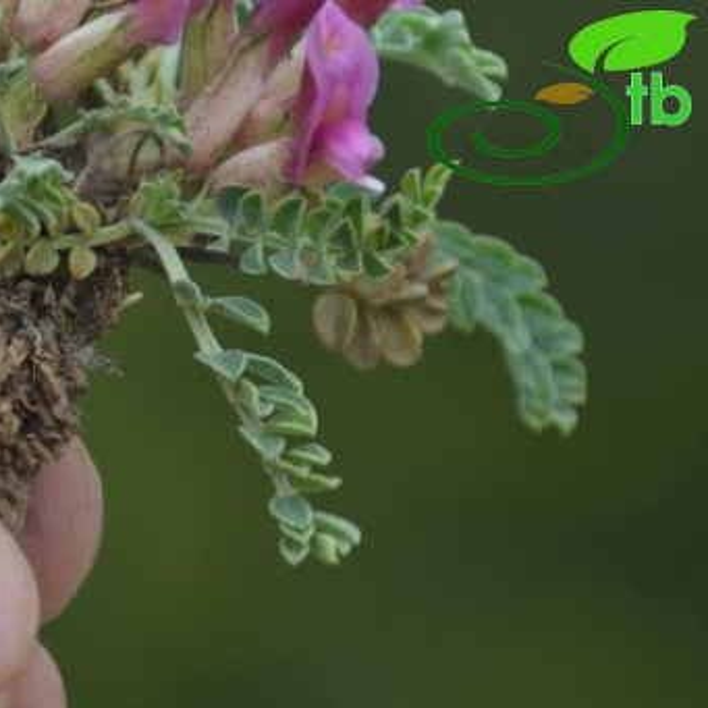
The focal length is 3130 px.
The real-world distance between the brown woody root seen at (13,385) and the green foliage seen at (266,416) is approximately 19mm.
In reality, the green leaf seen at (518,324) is 7mm wide.
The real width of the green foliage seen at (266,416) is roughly 5mm.
